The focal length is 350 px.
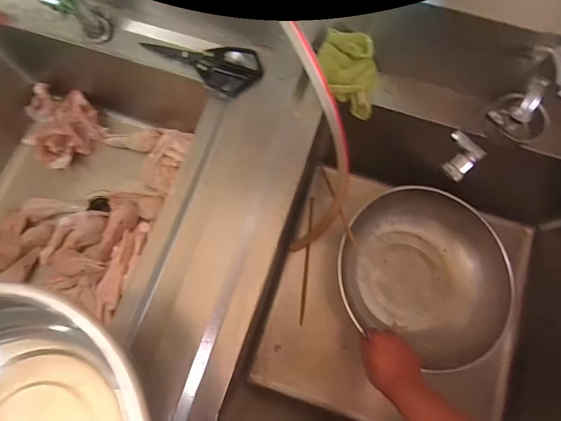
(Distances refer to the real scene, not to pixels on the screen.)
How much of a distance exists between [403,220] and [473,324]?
0.804ft

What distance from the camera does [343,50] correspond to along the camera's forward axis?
1.655 feet

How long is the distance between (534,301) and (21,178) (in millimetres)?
1173

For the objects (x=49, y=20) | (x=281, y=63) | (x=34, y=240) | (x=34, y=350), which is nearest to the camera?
(x=34, y=350)

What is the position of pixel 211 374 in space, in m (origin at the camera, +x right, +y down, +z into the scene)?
(-0.090, 0.213, 0.455)

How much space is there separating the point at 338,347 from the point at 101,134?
2.406ft

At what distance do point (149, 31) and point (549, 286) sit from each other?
0.895m

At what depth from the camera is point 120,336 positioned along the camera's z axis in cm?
49.0

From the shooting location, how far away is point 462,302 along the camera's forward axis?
28.13 inches

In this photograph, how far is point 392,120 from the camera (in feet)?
2.314

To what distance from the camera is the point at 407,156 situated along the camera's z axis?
71.6 centimetres

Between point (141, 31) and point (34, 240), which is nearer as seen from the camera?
point (141, 31)

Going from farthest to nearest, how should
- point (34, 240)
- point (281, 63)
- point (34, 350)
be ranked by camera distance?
1. point (34, 240)
2. point (281, 63)
3. point (34, 350)

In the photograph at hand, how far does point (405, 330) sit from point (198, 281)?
452mm

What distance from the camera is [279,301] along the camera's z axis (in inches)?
29.39

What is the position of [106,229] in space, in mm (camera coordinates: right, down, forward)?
(-367, 40, 737)

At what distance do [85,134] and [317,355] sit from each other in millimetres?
720

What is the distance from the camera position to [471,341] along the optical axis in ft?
2.276

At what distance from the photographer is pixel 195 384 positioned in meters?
0.450

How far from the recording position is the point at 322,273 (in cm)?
76.8

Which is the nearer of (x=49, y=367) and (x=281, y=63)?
(x=49, y=367)

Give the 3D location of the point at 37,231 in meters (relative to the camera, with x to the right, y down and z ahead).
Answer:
(-0.529, 0.045, 0.761)

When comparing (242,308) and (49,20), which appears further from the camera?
(49,20)
